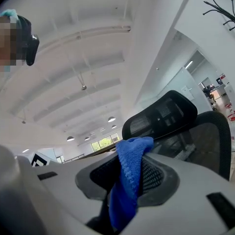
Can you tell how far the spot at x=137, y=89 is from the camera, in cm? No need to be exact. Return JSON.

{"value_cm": 254}

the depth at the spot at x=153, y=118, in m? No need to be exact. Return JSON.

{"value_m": 0.32}

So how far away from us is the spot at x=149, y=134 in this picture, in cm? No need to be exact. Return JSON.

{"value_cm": 33}

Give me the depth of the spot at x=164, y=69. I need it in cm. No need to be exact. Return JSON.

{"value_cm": 257}

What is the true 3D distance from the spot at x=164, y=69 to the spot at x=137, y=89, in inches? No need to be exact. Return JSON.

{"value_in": 71}

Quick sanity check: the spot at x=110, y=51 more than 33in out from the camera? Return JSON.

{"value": true}

